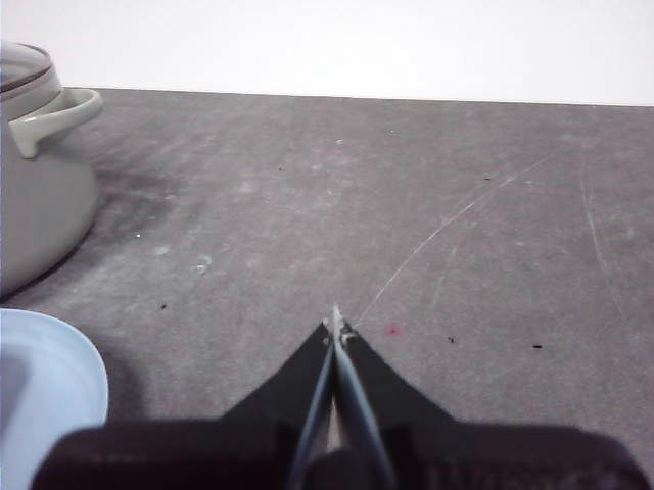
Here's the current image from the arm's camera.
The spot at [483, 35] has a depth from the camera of 66.3cm.
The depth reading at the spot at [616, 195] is 45.4cm.
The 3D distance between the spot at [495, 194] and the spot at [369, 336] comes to 23.8cm.
